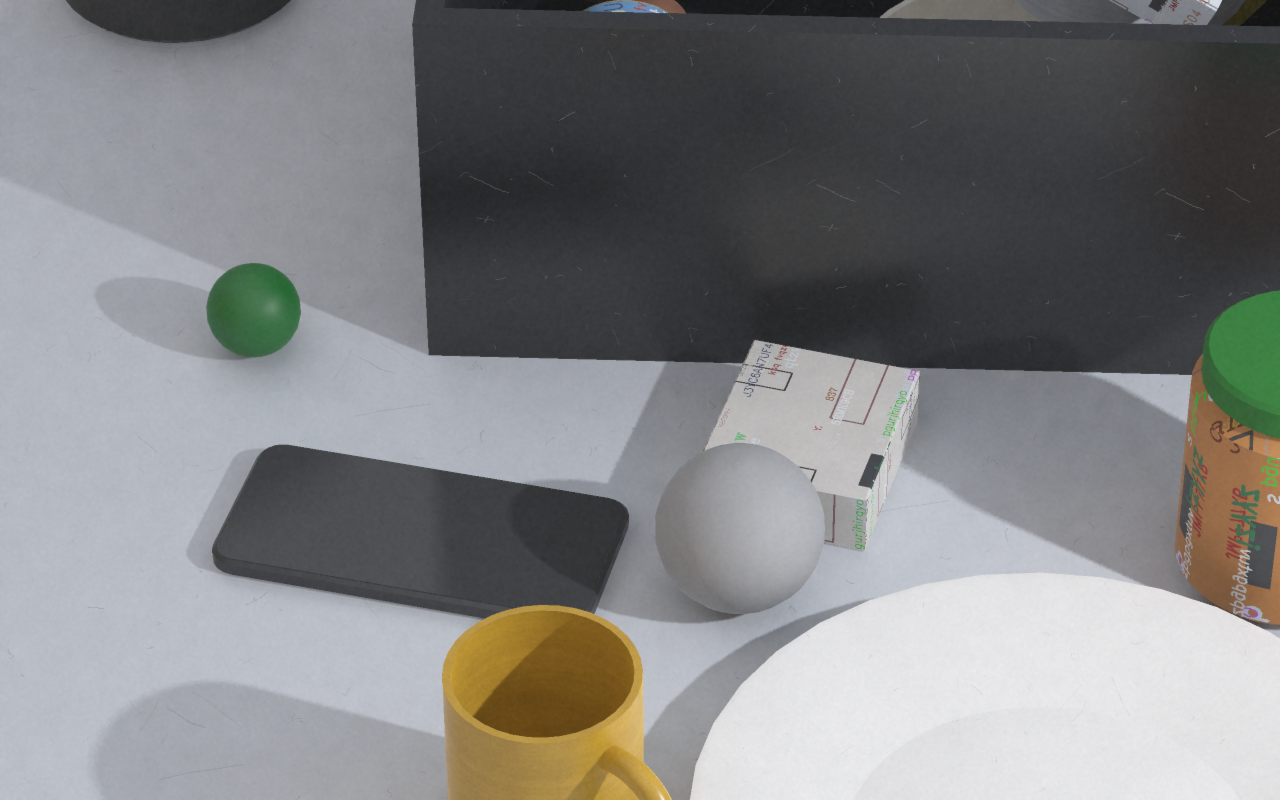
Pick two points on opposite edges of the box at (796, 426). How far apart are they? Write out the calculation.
True size ≈ 7.5 cm
Endpoints: (727, 398), (898, 467)
Apparent size = √((898 − 727)² + (467 − 398)²) = 184 px
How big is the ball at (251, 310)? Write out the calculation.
True size ≈ 3.9 cm
Endpoints: (206, 310), (300, 310)
Apparent size = 300 − 206 = 94 px
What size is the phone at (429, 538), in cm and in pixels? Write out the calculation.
True size ≈ 15.7 cm
Endpoints: (233, 506), (611, 568)
Apparent size = √((611 − 233)² + (568 − 506)²) = 383 px
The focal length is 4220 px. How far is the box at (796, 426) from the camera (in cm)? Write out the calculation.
Depth = focal length × true size ÷ apparent size = 4220 × 7.5 ÷ 184 = 172.0 cm
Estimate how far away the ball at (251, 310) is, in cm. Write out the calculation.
Depth = focal length × true size ÷ apparent size = 4220 × 3.9 ÷ 94 = 175.1 cm
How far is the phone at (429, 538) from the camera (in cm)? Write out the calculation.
Depth = focal length × true size ÷ apparent size = 4220 × 15.7 ÷ 383 = 173.0 cm
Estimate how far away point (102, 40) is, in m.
1.967
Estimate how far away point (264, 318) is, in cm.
176.1
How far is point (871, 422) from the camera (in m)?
1.707
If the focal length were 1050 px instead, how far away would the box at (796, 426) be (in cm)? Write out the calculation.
Depth = focal length × true size ÷ apparent size = 1050 × 7.5 ÷ 184 = 42.8 cm
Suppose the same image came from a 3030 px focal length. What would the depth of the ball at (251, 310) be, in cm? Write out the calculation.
Depth = focal length × true size ÷ apparent size = 3030 × 3.9 ÷ 94 = 125.7 cm
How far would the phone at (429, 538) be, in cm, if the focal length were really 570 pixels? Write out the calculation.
Depth = focal length × true size ÷ apparent size = 570 × 15.7 ÷ 383 = 23.4 cm
